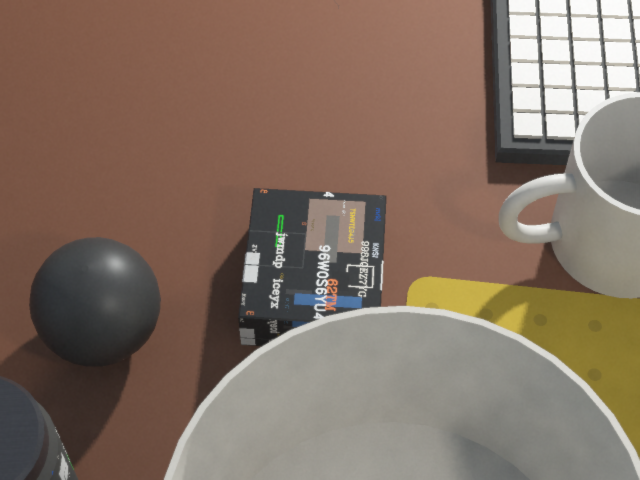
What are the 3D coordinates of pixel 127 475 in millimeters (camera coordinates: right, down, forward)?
(-97, 119, 633)

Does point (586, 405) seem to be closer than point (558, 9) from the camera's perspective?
Yes

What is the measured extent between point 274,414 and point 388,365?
0.059 m

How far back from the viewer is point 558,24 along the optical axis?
2.527 feet

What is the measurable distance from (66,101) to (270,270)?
0.626 ft

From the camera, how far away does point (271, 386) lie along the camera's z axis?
22.41 inches

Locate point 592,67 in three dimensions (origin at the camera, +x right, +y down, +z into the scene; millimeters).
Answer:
(163, -103, 752)

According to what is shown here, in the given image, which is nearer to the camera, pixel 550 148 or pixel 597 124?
pixel 597 124

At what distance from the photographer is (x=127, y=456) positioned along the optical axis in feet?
2.095

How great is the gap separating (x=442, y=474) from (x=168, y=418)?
0.143 metres

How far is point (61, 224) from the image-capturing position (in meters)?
0.714

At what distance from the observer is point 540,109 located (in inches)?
28.95

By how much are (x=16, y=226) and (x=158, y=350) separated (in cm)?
11.7

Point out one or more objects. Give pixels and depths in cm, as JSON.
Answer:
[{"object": "box", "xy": [309, 259], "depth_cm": 66.4}, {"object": "ball", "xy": [94, 301], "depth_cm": 61.5}]

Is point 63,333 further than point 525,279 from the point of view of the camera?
No

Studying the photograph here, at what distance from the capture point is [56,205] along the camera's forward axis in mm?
721

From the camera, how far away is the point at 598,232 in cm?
64.7

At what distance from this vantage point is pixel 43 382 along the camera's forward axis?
2.168ft
